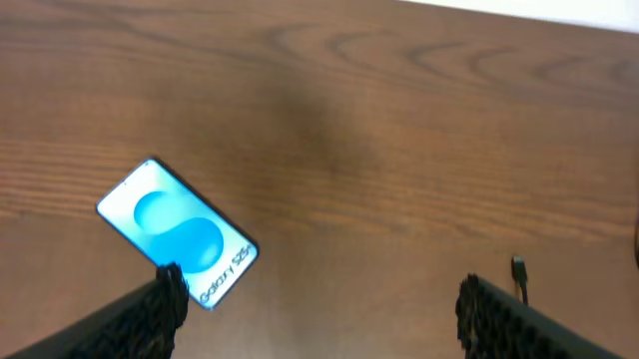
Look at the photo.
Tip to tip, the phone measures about 155 mm.
